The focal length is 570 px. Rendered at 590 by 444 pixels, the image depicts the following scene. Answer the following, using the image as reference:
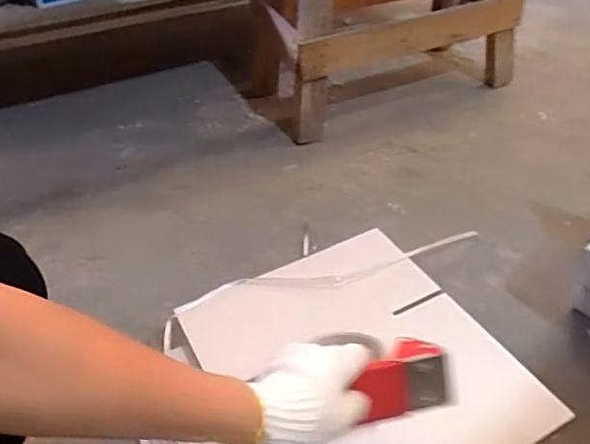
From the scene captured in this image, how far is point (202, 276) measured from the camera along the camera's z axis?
38.76 inches

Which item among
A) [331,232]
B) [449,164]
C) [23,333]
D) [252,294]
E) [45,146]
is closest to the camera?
[23,333]

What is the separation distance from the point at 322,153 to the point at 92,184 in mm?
507

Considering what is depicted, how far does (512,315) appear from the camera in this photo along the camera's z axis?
2.976 ft

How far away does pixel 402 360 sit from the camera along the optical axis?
0.509 meters

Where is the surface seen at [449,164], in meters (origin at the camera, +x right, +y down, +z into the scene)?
(0.335, -0.126, 1.232)

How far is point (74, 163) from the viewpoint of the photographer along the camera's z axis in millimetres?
1359

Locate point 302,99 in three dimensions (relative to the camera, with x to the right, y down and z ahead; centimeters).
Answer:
(1.8, -27.3, 127.1)

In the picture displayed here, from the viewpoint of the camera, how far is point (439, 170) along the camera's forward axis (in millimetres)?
1213

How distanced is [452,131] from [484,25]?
29.7 cm

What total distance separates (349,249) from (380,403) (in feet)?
1.183

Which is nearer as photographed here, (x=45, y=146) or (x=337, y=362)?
(x=337, y=362)

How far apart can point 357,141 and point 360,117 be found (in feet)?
0.442

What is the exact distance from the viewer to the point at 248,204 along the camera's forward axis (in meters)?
1.096

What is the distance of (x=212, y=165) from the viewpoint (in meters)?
1.226

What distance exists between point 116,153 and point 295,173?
1.512ft

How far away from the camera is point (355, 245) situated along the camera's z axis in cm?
87.2

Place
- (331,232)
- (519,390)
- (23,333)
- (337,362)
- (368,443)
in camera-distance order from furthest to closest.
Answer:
(331,232)
(519,390)
(368,443)
(337,362)
(23,333)

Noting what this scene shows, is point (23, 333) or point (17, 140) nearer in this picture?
point (23, 333)

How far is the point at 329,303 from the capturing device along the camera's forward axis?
77.9cm

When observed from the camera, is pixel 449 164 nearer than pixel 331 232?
No

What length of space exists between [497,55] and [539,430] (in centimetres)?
107.9

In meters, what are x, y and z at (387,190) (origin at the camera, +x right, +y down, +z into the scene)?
(0.181, -0.062, 1.113)
